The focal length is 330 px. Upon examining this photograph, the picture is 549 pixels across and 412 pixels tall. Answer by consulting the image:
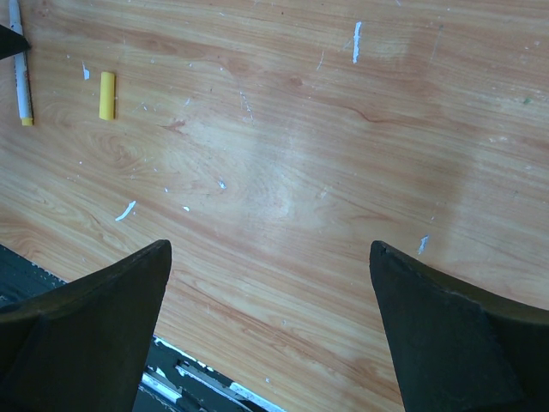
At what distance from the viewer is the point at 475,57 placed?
0.198m

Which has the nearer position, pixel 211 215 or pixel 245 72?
pixel 245 72

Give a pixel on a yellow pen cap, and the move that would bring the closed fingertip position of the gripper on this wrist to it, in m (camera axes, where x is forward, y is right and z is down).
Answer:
(107, 95), offset (0.152, -0.143, -0.118)

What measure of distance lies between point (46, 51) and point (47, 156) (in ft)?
0.348

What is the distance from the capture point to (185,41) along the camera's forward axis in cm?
27.1

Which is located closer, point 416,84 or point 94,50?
point 416,84

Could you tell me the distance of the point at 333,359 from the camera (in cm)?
26.0

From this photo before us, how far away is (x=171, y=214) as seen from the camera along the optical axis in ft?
0.986

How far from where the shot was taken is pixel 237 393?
30.1 cm

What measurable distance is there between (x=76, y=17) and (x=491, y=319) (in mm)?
389

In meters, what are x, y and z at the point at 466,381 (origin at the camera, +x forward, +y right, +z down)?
(0.077, 0.045, 0.041)

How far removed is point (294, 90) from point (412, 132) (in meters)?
0.087

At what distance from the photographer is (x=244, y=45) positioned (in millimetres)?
252

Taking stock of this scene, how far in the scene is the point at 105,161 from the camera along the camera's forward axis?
32.2 centimetres

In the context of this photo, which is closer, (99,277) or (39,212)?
(99,277)

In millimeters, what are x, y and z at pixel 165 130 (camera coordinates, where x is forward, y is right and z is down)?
(290, -93, -64)

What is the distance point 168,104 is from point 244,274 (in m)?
0.159

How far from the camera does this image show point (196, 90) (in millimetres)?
273
